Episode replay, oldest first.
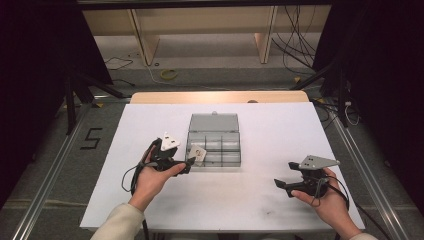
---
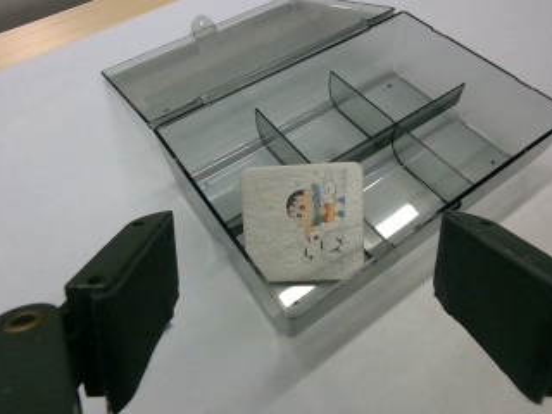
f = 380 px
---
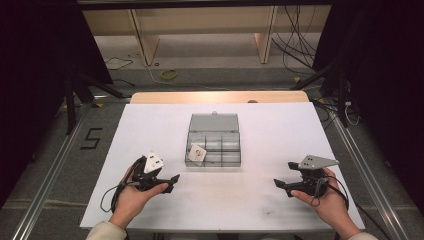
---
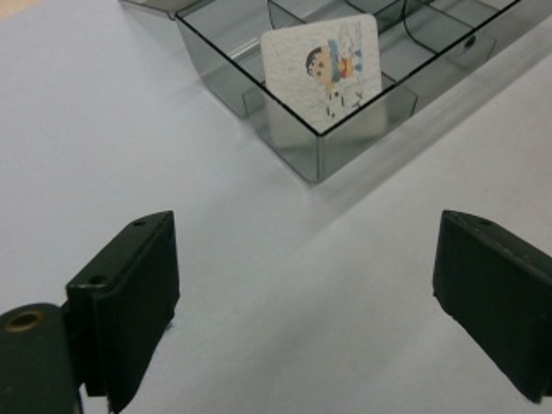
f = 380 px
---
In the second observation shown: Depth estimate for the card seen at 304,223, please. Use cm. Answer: 18.1
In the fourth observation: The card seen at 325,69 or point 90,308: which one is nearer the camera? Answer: point 90,308
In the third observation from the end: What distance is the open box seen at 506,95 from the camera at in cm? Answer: 21.8
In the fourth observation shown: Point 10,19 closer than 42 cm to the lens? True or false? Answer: true
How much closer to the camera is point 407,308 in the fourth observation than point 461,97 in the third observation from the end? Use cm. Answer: 8.7
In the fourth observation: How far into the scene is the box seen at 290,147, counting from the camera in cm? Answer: 18.2
